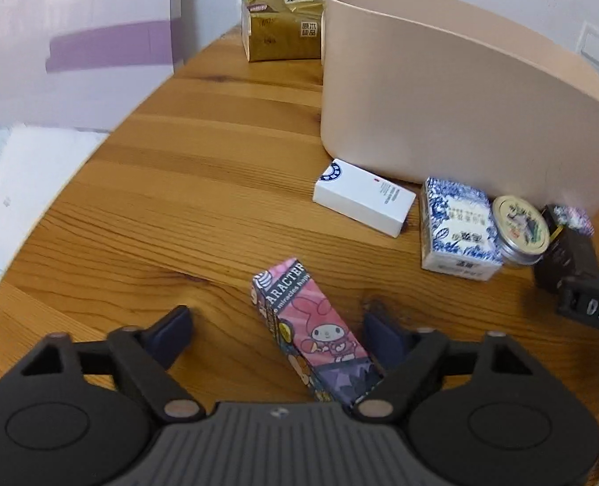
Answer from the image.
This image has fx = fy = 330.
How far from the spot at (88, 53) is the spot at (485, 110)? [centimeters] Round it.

Straight line: 73 cm.

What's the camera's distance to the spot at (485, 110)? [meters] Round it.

It's roughly 0.16 m from the lens.

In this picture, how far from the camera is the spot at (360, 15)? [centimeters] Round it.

Estimated at 13 cm.

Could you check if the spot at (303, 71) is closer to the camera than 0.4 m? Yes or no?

yes

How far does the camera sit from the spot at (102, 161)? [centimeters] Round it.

Estimated at 23 cm.

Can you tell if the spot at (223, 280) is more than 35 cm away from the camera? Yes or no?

no

